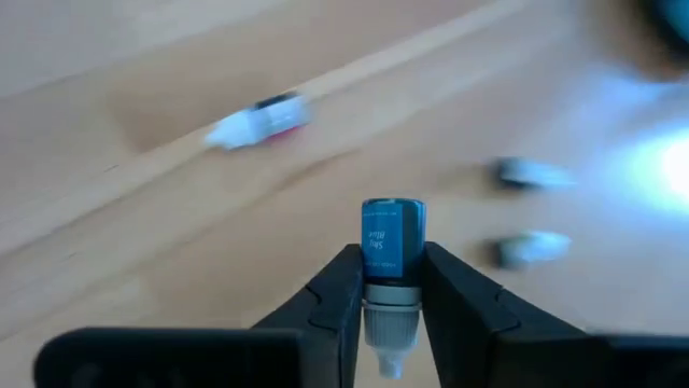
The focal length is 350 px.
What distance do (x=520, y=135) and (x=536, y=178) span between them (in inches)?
1.32

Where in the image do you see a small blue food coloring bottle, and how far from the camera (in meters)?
[392,237], 0.099 meters

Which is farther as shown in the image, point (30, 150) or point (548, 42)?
point (548, 42)

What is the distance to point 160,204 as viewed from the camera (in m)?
0.17

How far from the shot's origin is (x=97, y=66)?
17.0 centimetres

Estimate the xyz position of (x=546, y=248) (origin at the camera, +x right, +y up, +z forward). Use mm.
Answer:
(130, -33, 227)

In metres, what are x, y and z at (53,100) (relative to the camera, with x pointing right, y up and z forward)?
(-0.138, 0.045, 0.162)

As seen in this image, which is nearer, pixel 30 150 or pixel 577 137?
pixel 30 150

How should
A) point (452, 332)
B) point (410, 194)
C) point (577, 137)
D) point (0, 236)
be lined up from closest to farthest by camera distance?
1. point (452, 332)
2. point (0, 236)
3. point (410, 194)
4. point (577, 137)

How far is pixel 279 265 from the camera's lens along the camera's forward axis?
7.14 inches

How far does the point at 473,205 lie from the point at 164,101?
0.19 m

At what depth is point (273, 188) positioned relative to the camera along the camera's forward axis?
0.19 m

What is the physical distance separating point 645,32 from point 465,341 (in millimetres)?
385

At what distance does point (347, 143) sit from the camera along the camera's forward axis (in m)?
0.20

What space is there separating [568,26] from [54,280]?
377mm

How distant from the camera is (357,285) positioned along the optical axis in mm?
78

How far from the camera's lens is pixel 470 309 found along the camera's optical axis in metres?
0.06

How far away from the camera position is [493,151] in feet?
0.77
